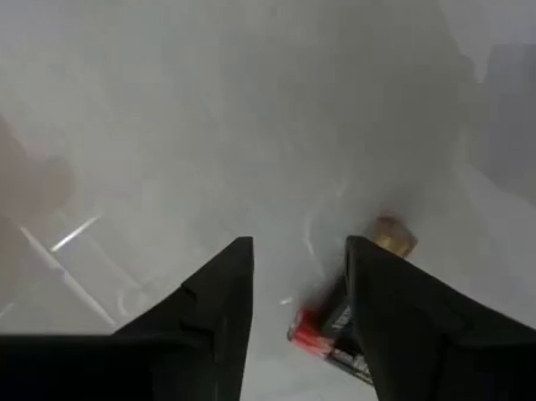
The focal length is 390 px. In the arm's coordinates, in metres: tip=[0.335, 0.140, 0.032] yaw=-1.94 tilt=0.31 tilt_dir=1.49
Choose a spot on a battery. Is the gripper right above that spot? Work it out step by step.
Battery: at (329, 324)
Where the gripper would land: (312, 216)
Error right in the picture: about 0.010 m
Error up in the picture: about -0.039 m
Picture right, in the arm's axes = (cos(yaw), sin(yaw)) = (cos(-1.94), sin(-1.94)) = (-0.361, -0.933)
Picture up, in the arm's axes = (-sin(yaw), cos(yaw)) = (0.933, -0.361)
Move = error right * picture right + error up * picture up = 0.010 * (-0.361, -0.933) + (-0.039) * (0.933, -0.361) = (-0.040, 0.005) m
Target = tip + move = (0.335, 0.140) + (-0.040, 0.005) = (0.295, 0.145) m
Distance to move = sqrt((-0.040)^2 + 0.005^2) = 0.040 m
Lined up (within 0.02 m)? 0.040 >= 0.02, so no
